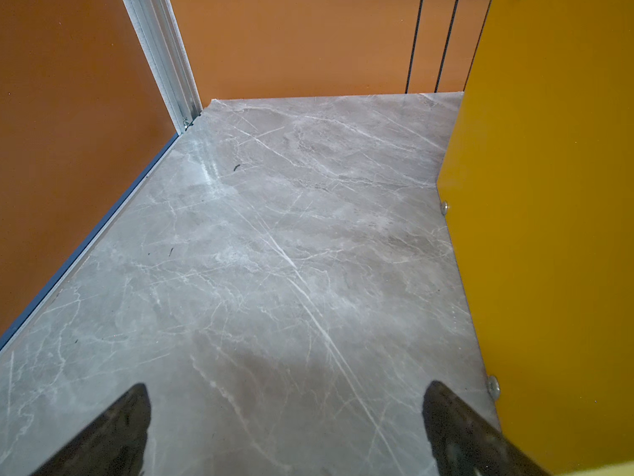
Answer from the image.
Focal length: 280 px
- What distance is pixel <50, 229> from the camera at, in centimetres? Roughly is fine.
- 24 centimetres.
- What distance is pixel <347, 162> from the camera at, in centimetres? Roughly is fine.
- 30 centimetres.
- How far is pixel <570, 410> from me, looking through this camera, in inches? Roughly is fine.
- 4 inches.
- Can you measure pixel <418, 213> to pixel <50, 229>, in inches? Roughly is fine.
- 13 inches.
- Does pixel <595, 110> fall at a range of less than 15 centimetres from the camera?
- Yes.
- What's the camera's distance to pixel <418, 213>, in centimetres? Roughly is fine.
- 25 centimetres.
